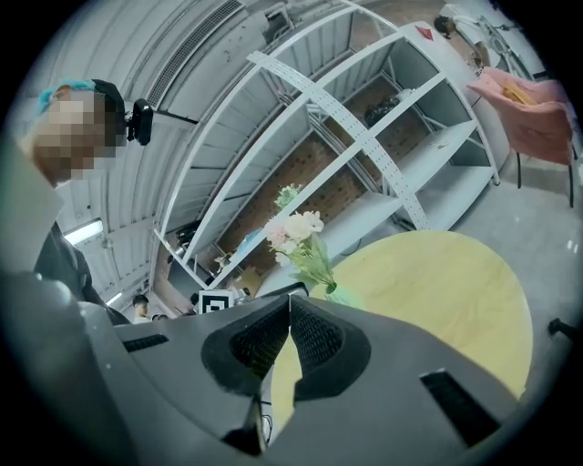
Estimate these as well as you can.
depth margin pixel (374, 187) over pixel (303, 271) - 1.0 m
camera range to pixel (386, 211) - 0.8 m
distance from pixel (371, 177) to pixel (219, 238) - 2.0 m
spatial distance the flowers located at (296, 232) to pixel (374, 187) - 1.3 m
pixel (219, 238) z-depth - 1.8 m
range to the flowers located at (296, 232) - 0.2 m
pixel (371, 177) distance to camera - 1.2 m
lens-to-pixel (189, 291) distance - 1.9 m
